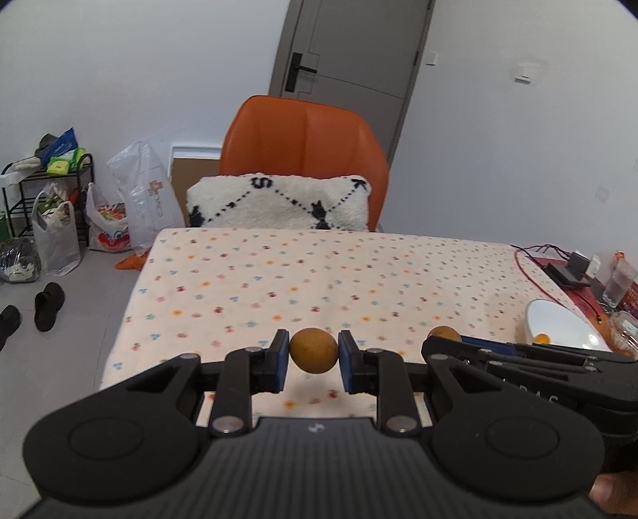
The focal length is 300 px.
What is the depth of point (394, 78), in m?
1.555
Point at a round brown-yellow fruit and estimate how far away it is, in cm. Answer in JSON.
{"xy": [314, 351], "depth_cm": 13.4}
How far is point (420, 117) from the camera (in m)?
1.583
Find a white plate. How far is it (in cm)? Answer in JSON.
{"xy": [558, 325], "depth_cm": 31.6}
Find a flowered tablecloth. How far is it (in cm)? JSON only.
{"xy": [319, 271], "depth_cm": 33.9}
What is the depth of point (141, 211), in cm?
128.0
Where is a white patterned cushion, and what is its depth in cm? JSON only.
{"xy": [279, 201], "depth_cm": 65.8}
